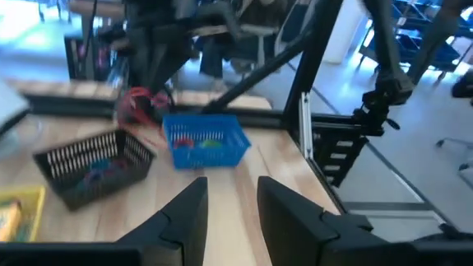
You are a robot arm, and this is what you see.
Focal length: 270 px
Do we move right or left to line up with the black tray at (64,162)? Left.
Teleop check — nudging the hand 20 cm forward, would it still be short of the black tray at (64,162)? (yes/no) Yes.
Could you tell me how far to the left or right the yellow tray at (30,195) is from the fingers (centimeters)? Left 24.3 cm.
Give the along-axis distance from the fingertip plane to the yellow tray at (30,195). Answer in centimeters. 19.7 cm.
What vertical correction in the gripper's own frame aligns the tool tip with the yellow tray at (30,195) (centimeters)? Down 12.5 cm.
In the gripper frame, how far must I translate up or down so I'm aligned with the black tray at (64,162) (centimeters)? Down 12.5 cm.
